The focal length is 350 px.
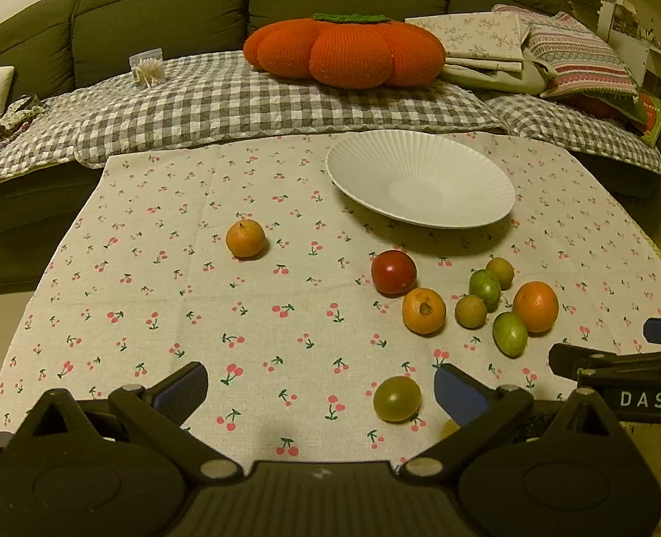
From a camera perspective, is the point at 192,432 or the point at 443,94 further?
the point at 443,94

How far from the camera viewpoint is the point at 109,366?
22.7 cm

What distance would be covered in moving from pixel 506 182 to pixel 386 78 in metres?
0.264

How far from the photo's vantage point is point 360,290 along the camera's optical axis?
0.946ft

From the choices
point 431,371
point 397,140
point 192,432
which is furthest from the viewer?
point 397,140

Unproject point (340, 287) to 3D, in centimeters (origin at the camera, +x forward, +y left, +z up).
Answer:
(29.1, -0.8, -1.6)

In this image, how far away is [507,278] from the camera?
0.930ft

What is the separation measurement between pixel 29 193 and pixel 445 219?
699 mm

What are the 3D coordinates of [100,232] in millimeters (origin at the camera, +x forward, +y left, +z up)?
(339, 264, 44)

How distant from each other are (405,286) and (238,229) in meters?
0.153

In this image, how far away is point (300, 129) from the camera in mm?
485

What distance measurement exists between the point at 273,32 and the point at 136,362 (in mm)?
529

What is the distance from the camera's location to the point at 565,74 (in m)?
0.562

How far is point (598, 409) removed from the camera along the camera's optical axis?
68 millimetres

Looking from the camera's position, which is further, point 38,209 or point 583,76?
point 583,76

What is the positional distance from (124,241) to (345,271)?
9.37 inches

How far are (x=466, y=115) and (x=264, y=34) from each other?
37.5 cm

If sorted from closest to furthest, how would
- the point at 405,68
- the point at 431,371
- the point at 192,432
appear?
1. the point at 192,432
2. the point at 431,371
3. the point at 405,68

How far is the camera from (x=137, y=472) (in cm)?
5.0

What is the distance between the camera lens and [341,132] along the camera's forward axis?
0.498 meters

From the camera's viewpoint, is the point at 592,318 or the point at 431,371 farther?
the point at 592,318

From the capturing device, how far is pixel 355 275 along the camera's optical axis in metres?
0.300

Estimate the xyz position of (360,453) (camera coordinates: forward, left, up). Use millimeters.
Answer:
(194, -19, -114)
